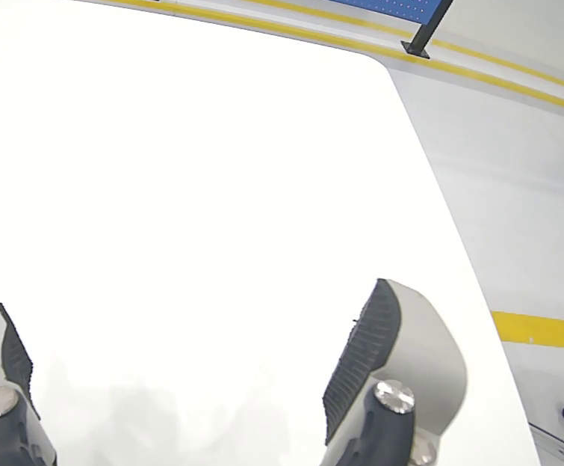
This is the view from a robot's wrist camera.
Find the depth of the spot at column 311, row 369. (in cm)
22.0 cm.
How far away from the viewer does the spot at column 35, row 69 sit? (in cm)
I'd estimate 32.0 cm.
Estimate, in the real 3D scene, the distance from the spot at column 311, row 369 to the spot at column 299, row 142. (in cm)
My estimate is 21.2 cm.
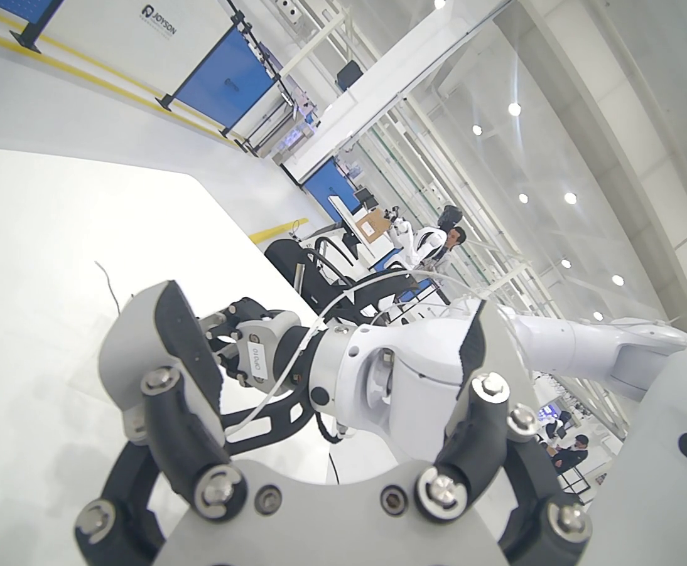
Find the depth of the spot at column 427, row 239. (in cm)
296.1 cm.
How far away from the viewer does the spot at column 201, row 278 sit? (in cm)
I'd estimate 50.0 cm.
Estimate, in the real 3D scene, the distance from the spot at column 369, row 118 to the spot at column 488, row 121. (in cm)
My estimate is 188.6 cm.
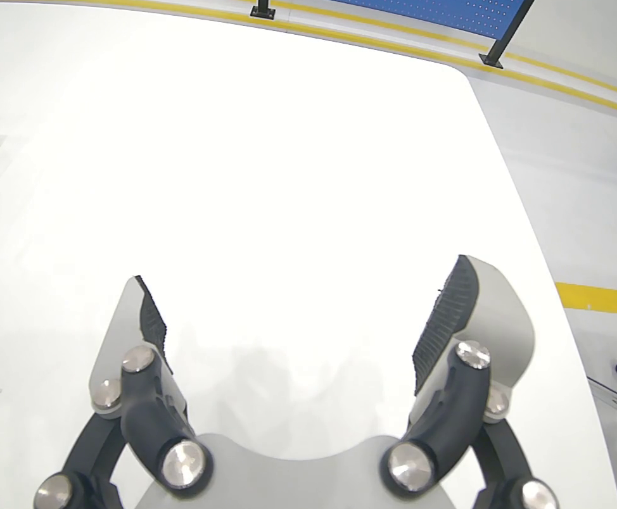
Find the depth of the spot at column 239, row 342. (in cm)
20.3 cm.
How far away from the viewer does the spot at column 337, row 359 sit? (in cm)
I'd estimate 20.4 cm.
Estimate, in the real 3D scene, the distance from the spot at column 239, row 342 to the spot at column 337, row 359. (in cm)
My estimate is 6.3 cm.
